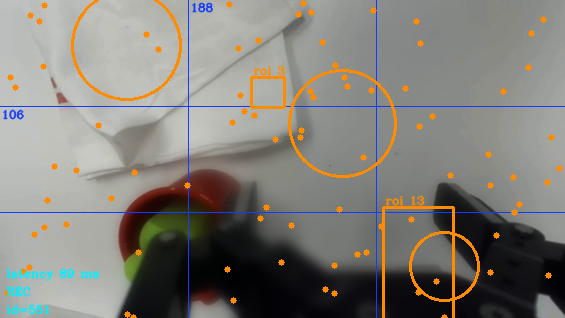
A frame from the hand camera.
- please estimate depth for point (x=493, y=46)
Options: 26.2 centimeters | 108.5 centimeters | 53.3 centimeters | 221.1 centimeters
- 26.2 centimeters
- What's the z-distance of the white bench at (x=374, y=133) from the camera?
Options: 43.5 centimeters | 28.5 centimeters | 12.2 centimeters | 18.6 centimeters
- 28.5 centimeters
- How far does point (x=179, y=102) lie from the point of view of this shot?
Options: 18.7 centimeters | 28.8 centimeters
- 28.8 centimeters
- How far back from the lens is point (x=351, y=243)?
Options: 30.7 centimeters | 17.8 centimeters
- 30.7 centimeters
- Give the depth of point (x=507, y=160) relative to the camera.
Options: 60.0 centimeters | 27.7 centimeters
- 27.7 centimeters
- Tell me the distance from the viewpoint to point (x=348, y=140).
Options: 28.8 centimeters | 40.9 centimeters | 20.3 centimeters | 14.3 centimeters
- 28.8 centimeters
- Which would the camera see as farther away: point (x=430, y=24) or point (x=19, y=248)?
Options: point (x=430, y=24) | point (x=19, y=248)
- point (x=19, y=248)
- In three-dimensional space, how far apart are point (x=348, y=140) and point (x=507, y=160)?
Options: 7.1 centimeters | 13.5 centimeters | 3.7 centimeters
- 13.5 centimeters
